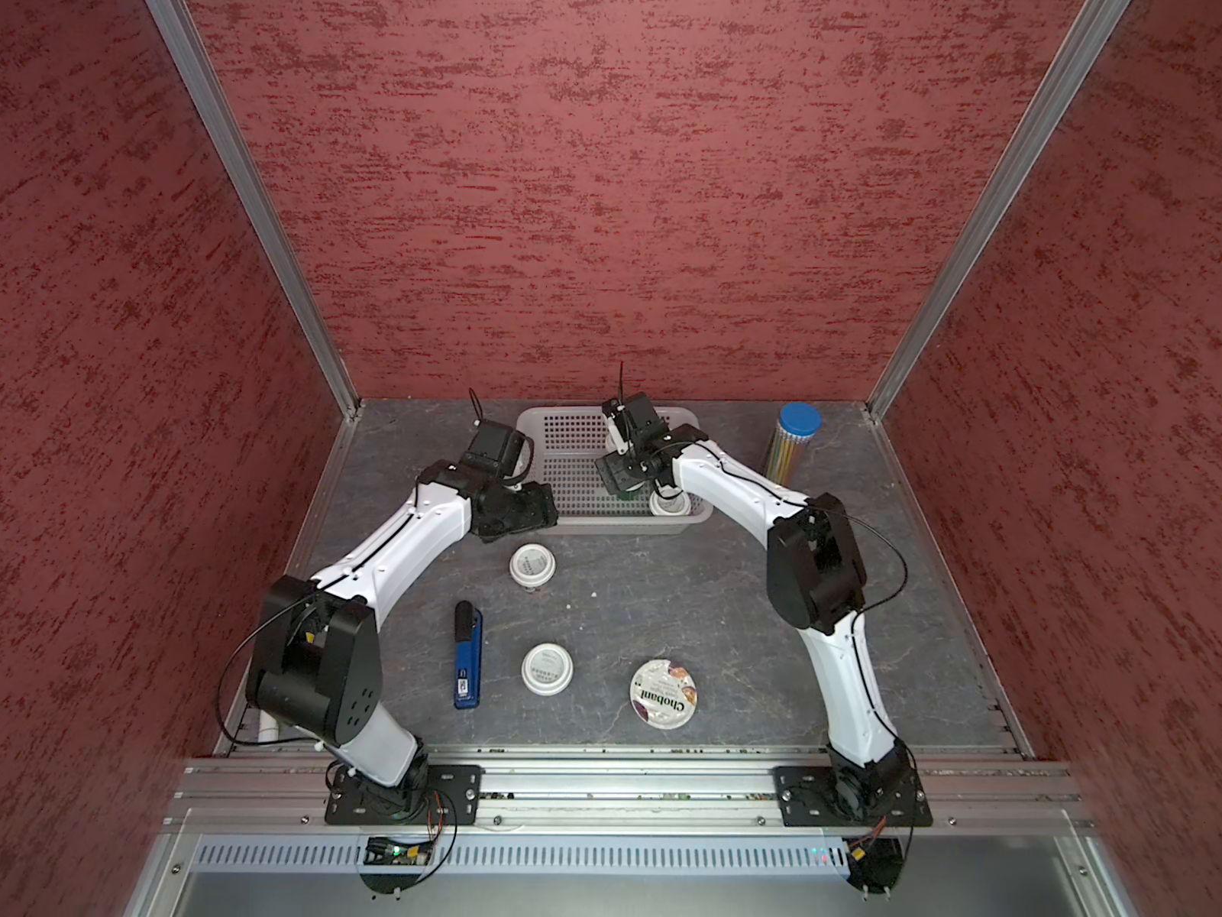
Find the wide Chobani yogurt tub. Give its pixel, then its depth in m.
(664, 695), 0.791 m
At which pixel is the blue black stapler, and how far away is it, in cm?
(468, 620), 86.5 cm
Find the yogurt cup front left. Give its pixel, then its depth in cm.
(547, 669), 80.4 cm
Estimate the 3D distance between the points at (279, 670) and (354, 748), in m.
0.133
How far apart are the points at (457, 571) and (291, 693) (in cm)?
51.8
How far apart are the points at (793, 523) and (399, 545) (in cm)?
40.0
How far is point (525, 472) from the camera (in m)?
0.767
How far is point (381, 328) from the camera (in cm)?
112.5
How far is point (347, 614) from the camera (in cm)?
44.7
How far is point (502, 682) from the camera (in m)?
0.855
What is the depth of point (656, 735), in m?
0.806
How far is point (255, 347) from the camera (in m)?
0.929
